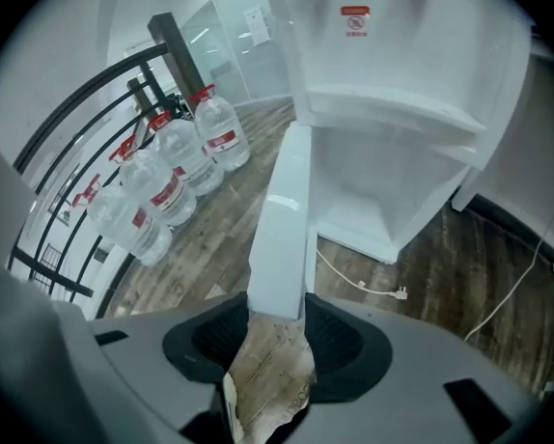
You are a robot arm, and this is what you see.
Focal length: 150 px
[request] Estimate the camera's range to the surface at (338,106). (in cm) Roughly is fine. Don't use digits.
[reply] fifteen centimetres
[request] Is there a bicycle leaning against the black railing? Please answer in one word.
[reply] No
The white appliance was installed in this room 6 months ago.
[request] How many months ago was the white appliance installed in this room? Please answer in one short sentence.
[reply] The white appliance was installed 6 months ago.
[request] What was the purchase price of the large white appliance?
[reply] The purchase price of the white appliance cannot be determined from the photo.
[request] Checking: how far is the plug @ (401,293) from my camera right now in cm? Roughly is fine. Don't use digits.
[reply] thirty-three centimetres
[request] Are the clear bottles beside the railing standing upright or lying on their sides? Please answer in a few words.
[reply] They are standing upright.
[request] Tell me the distance between the camera and the surface at (225,275). (in cm) Roughly is fine. Don't use digits.
[reply] fifty-three centimetres
